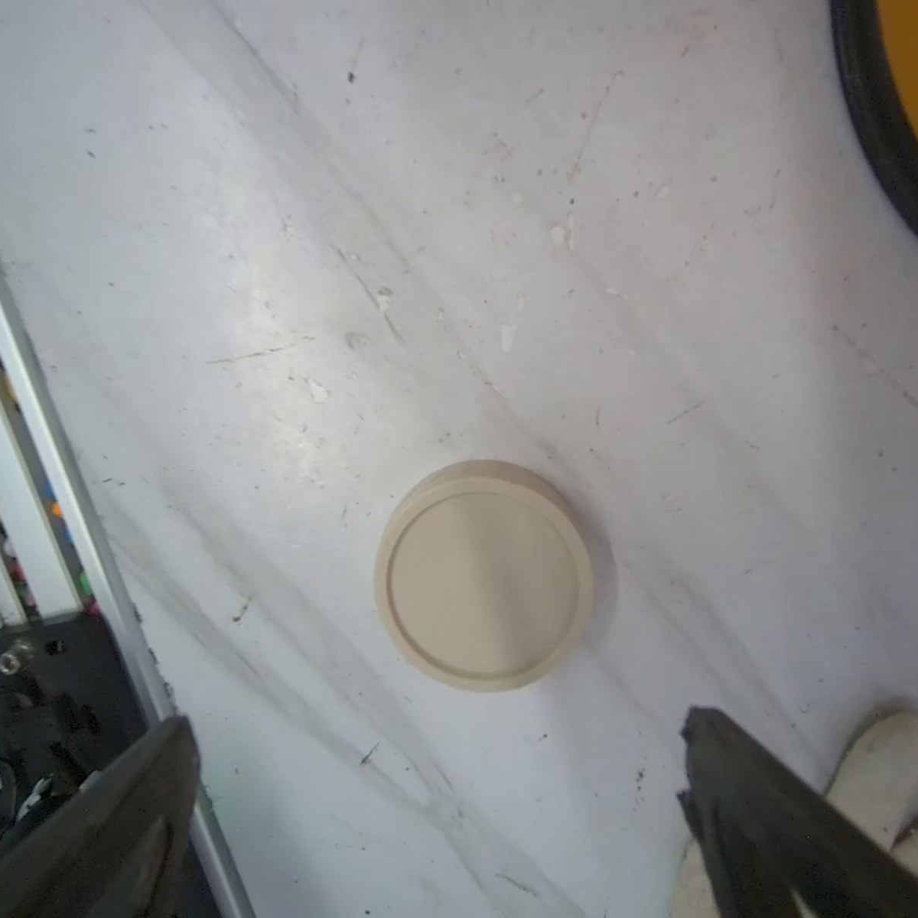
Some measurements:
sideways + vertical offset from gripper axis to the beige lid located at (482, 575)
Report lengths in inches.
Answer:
right 0.6 inches / down 1.4 inches
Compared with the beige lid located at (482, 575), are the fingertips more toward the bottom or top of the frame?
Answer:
bottom
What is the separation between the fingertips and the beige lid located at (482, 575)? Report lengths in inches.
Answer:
3.8 inches
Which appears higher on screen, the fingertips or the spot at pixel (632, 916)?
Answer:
the fingertips
